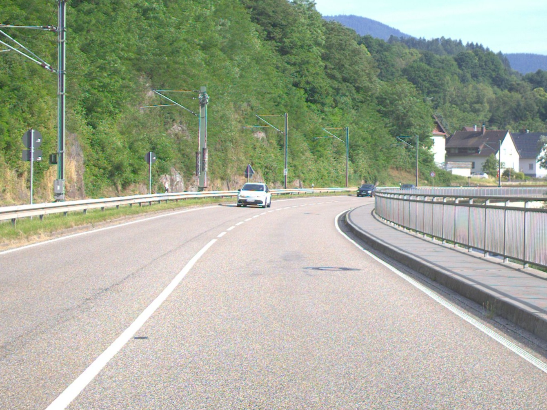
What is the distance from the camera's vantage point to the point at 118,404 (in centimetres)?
955

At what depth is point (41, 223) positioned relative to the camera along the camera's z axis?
35436 mm

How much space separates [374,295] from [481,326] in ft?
14.8

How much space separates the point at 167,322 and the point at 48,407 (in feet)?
19.4

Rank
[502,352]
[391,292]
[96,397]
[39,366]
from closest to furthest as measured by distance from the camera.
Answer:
[96,397] → [39,366] → [502,352] → [391,292]

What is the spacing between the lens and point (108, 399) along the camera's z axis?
31.9ft

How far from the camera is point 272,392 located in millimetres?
10193

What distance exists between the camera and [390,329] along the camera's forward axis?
1483 centimetres

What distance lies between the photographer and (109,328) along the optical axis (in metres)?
14.5

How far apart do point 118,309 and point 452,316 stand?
3984 millimetres

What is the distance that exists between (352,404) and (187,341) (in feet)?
13.2

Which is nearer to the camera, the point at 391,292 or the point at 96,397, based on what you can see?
the point at 96,397

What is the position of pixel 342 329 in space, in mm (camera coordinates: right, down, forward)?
(732, 1311, 14859)

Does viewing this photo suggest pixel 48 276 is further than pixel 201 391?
Yes

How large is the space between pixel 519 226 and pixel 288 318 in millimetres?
10328

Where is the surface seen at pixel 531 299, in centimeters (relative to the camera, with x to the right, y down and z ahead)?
(314, 115, 1699)

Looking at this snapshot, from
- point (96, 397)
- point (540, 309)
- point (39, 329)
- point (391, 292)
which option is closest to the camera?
point (96, 397)

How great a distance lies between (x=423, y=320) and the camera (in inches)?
627

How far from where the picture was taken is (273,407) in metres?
9.53

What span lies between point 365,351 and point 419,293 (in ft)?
24.2

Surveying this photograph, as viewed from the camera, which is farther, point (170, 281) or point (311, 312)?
point (170, 281)

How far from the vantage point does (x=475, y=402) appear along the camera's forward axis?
32.4 ft

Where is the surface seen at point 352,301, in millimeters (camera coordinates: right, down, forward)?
(1038, 1270, 18509)
